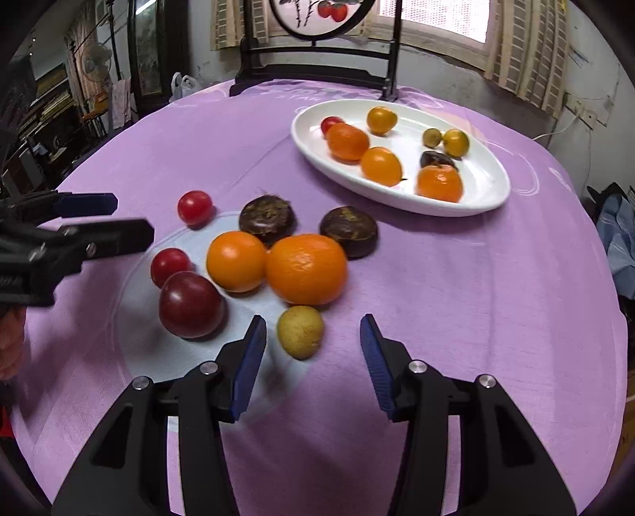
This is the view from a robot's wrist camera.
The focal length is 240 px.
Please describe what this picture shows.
A black gripper is positioned over a round table with a purple covering, on which assorted small fruits and other round items lie both loose and on a white oval plate.
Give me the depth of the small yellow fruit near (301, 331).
around 116 millimetres
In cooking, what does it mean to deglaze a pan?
Adding liquid to loosen browned bits.
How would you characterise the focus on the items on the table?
Reasonably sharp and clear.
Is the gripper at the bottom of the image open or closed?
It is open.
